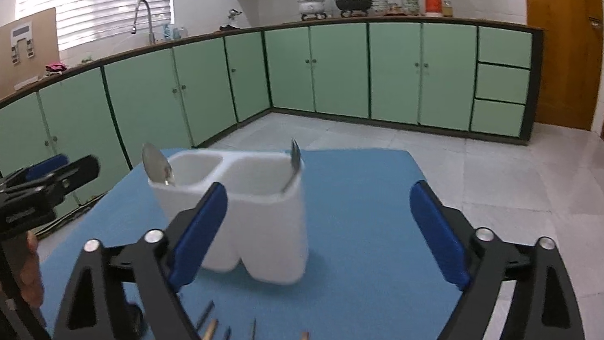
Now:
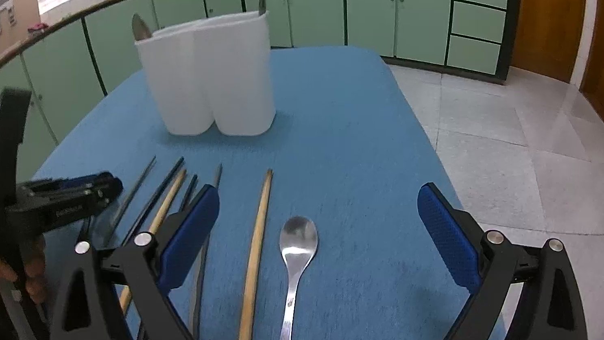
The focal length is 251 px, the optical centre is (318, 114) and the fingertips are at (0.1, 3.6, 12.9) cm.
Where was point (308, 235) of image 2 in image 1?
out of view
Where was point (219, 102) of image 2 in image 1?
[249, 249]
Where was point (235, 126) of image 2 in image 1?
[266, 271]
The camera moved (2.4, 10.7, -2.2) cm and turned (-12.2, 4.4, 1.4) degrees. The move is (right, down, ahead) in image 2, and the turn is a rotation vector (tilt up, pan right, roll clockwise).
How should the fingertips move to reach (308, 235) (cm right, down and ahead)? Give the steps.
Match in image 1: out of view, so can't triangulate
Estimated depth ≈ 15.7 cm
Right of the camera ≈ -0.6 cm
Down from the camera ≈ 8.3 cm
Offset = (right, down, depth) − fingertips = (-0.6, 8.3, 15.7) − (0.1, 3.6, 12.9) = (-0.7, 4.7, 2.8) cm
Would closing now pinch that exact spot? no
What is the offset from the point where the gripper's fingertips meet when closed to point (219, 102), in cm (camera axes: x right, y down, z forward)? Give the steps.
Match in image 1: (249, 249)
Lens distortion: too large to triangulate
Estimated depth ≈ 24.4 cm
Right of the camera ≈ -10.1 cm
Down from the camera ≈ -1.3 cm
Offset = (right, down, depth) − fingertips = (-10.1, -1.3, 24.4) − (0.1, 3.6, 12.9) = (-10.2, -4.9, 11.5) cm
Would closing now pinch that exact spot? no
